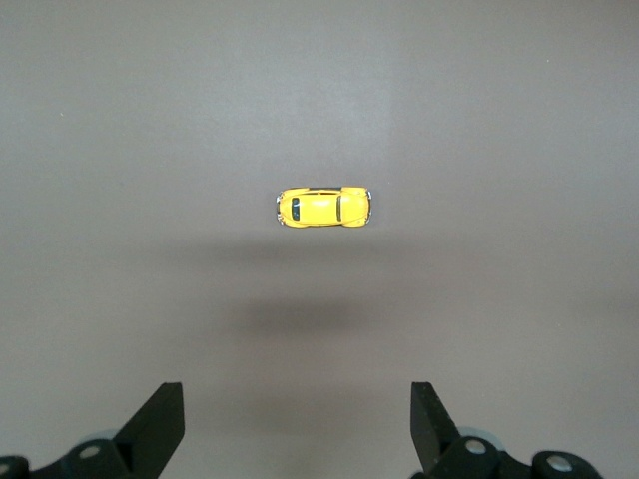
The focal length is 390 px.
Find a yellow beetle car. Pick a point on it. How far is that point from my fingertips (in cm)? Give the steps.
Where the fingertips would meet: at (298, 390), depth ~ 16.4 cm
Yellow beetle car: at (323, 208), depth ~ 43.4 cm
Ahead = object depth - fingertip depth = 43.4 - 16.4 = 27.0 cm
Right of the fingertips ~ 1.2 cm
Down from the fingertips ~ -10.2 cm
Distance = sqrt(ahead**2 + right**2 + down**2) = sqrt(27.0**2 + 1.2**2 + (-10.2)**2) = 28.9 cm
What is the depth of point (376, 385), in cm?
50.9
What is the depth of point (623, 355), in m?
0.517
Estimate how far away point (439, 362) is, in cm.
50.7
